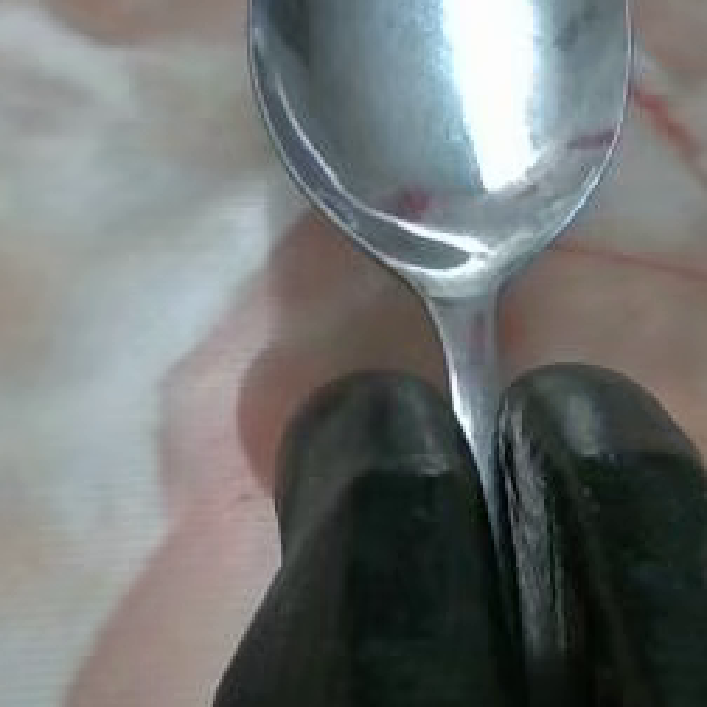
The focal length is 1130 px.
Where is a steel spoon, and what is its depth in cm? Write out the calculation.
Location: (444, 26)
Endpoints: (257, 91), (595, 183)
Apparent span = sqrt((595 - 257)^2 + (183 - 91)^2) = 350 px
True span: about 3.8 cm
Depth = focal length * true span / apparent span = 1130 * 3.8 / 350 = 12.3 cm
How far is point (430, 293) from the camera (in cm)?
12.0
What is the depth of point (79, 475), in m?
0.144
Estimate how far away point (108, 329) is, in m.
0.154
